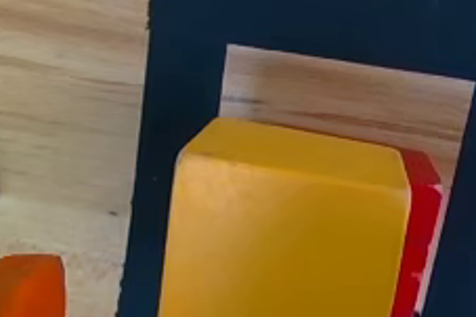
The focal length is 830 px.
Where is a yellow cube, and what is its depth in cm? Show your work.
Position in the image: (286, 219)
Edges: (168, 240), (395, 280)
Size in pixels = √((395 - 168)² + (280 - 240)²) = 230 px
Actual size ≈ 3.8 cm
Depth = focal length × actual size / size in pixels = 830 × 3.8 / 230 = 13.7 cm
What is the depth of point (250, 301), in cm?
13.7
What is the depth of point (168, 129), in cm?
21.3
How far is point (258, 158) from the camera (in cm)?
13.7
